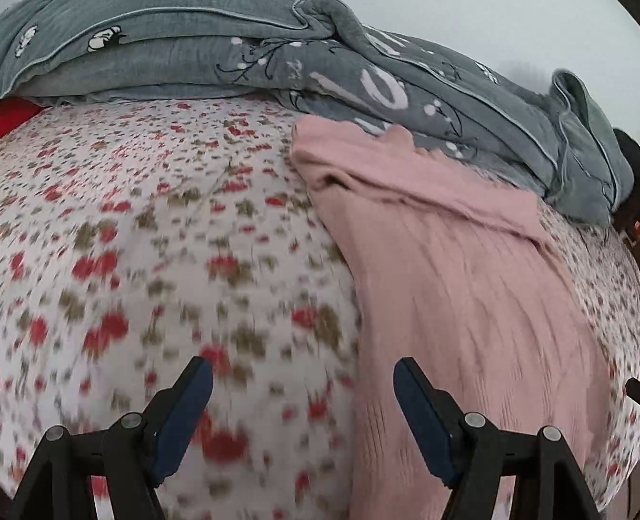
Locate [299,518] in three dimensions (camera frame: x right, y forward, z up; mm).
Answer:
(-9, 114, -141)

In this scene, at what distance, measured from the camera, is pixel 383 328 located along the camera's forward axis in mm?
193

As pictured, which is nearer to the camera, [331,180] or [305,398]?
[305,398]

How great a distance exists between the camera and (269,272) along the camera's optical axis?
0.208m

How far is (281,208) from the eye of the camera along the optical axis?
26.6cm

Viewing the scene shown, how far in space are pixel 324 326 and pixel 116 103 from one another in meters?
0.593

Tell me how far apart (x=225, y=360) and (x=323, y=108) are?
0.460 meters

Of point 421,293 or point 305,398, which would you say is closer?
point 305,398

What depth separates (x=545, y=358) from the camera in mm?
206

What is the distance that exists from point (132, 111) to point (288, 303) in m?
0.476

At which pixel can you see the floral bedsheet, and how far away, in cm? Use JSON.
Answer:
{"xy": [117, 239], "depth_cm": 19.4}

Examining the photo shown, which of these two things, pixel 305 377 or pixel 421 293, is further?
pixel 421 293

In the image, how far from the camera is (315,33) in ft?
1.376

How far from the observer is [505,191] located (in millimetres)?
391

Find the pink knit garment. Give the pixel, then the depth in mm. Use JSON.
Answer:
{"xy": [451, 287], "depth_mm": 242}

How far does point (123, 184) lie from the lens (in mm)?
247

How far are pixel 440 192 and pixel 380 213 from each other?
9.1 cm

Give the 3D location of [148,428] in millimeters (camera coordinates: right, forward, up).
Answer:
(-46, 59, -45)

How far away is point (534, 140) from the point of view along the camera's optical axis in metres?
0.461

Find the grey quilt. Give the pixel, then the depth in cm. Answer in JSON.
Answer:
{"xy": [404, 87], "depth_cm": 45.0}
